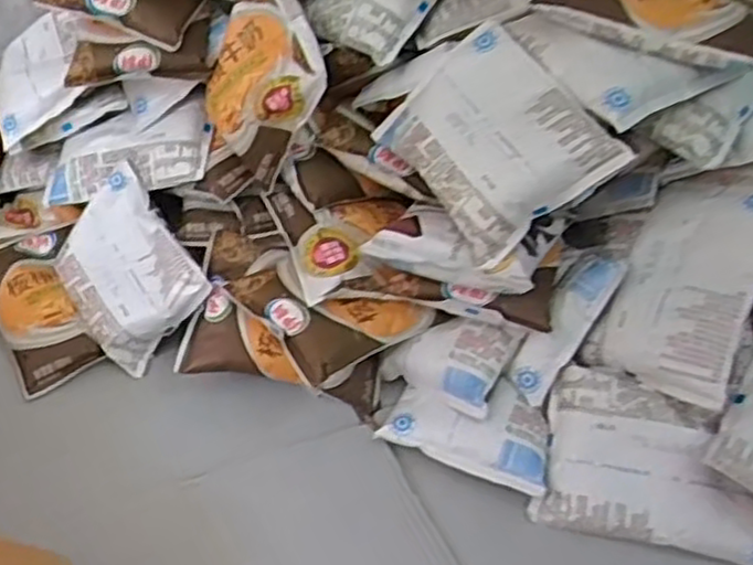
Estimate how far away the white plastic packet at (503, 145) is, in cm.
44.7
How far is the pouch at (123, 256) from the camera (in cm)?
52.9
